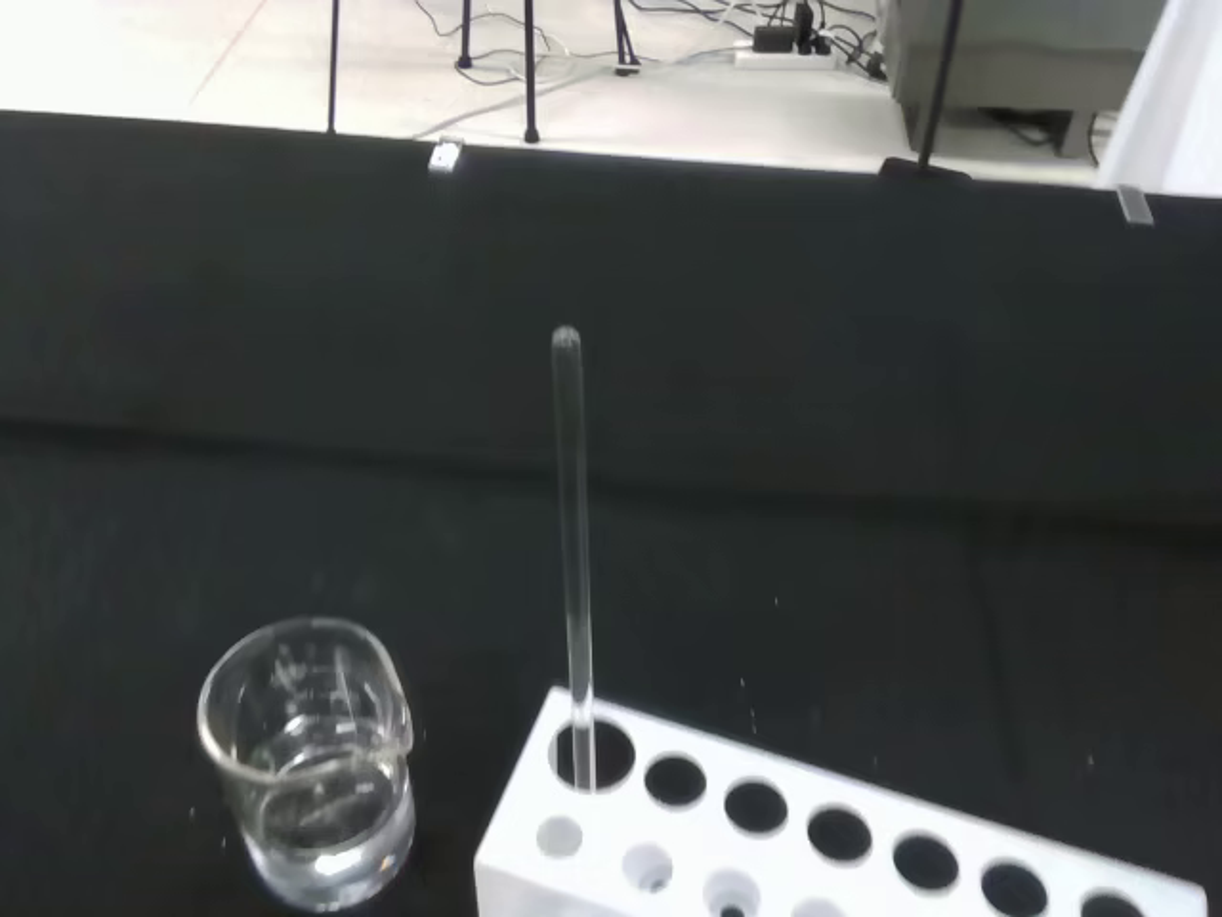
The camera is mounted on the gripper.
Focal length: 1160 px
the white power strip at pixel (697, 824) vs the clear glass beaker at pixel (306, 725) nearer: the white power strip
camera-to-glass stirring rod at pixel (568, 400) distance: 33 cm
